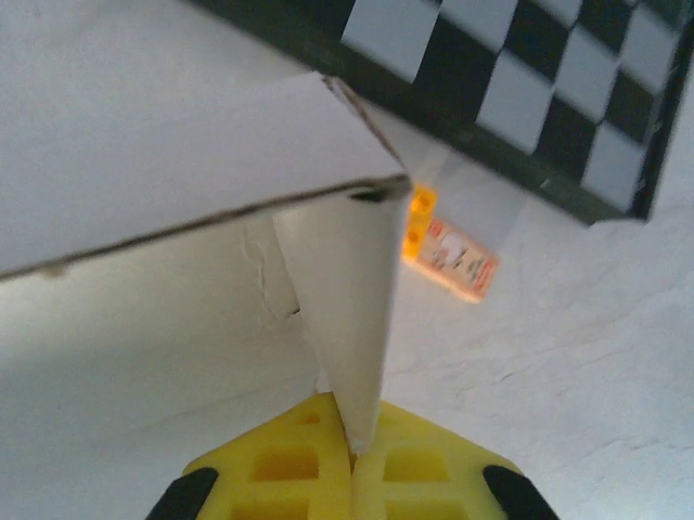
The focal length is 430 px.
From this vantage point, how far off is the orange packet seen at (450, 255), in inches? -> about 9.6 inches
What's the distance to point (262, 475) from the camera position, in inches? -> about 2.7 inches
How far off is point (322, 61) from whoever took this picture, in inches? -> about 8.3 inches
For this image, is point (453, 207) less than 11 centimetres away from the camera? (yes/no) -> no
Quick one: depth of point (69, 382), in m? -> about 0.131 metres
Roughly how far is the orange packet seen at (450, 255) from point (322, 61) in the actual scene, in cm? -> about 12.4 centimetres
